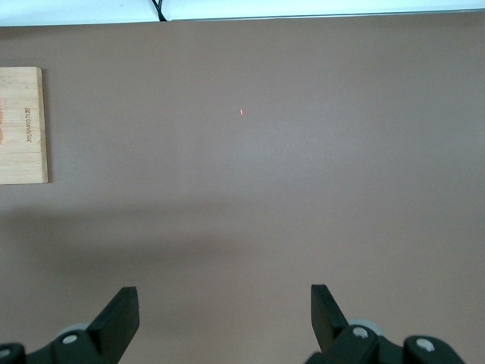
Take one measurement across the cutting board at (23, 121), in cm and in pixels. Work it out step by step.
True size ≈ 23.5 cm
Edge pixels: (23, 67), (23, 183)
Size in the image = 183 - 67 = 116 px
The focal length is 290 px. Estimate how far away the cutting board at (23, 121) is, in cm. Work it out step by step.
Depth = focal length × true size / size in the image = 290 × 23.5 / 116 = 58.8 cm
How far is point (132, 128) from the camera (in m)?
0.615
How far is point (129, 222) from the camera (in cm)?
62.4
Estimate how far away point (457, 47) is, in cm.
61.4
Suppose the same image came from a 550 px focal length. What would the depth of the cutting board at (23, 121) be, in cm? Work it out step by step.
Depth = focal length × true size / size in the image = 550 × 23.5 / 116 = 111.4 cm
